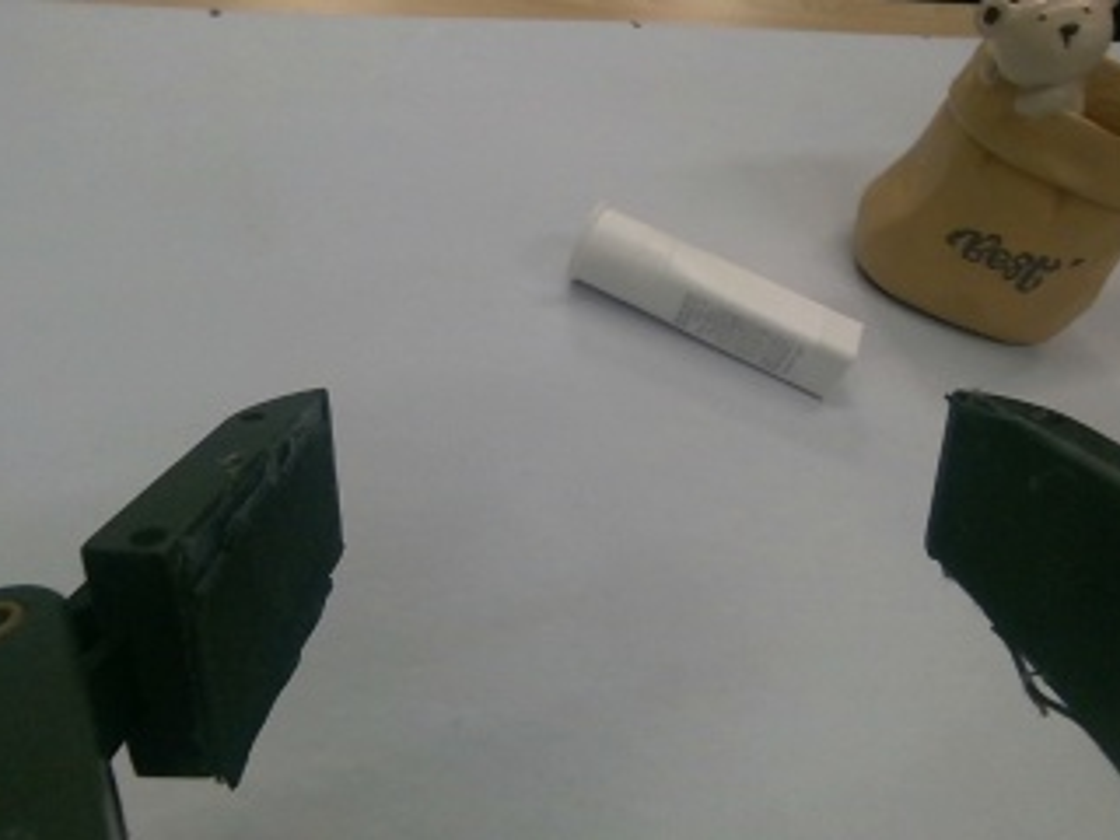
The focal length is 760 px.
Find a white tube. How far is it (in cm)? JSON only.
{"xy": [719, 302], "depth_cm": 22.6}
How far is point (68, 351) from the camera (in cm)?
19.2
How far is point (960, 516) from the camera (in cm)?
9.2
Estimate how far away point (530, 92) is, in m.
0.33
